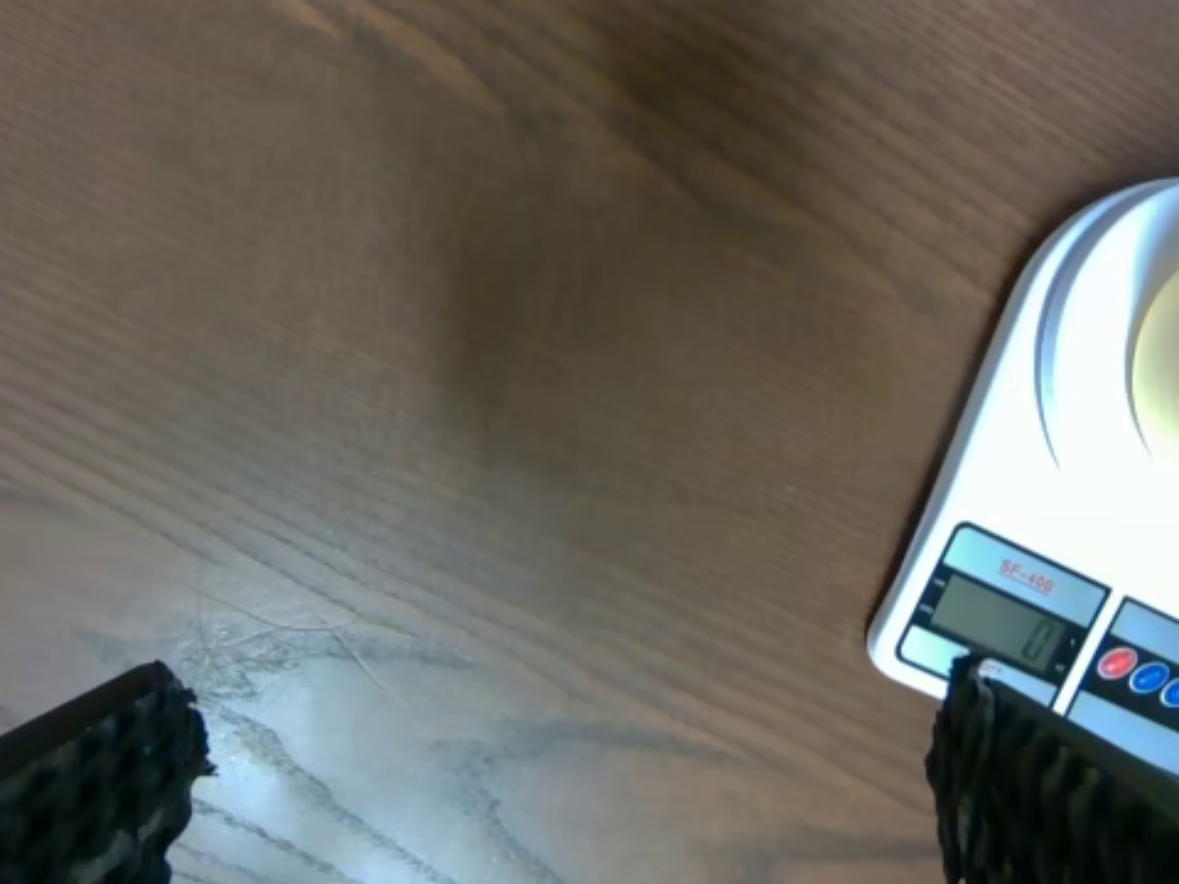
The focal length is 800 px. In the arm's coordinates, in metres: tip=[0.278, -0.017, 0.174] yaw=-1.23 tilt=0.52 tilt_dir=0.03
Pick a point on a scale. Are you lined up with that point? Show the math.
Scale: at (1099, 568)
Where the gripper would land: (478, 562)
Error right in the picture ≈ 0.223 m
Error up in the picture ≈ -0.002 m
Picture right, in the arm's axes = (cos(yaw), sin(yaw)) = (cos(-1.23), sin(-1.23)) = (0.334, -0.942)
Picture up, in the arm's axes = (-sin(yaw), cos(yaw)) = (0.942, 0.334)
Move = error right × picture right + error up × picture up = 0.223 × (0.334, -0.942) + (-0.002) × (0.942, 0.334) = (0.073, -0.211) m
Goal = tip + move = (0.278, -0.017) + (0.073, -0.211) = (0.351, -0.228) m
Distance to move = √(0.073² + (-0.211)²) = 0.223 m
Lined up (within 0.02 m)? 0.223 ≥ 0.02, so no
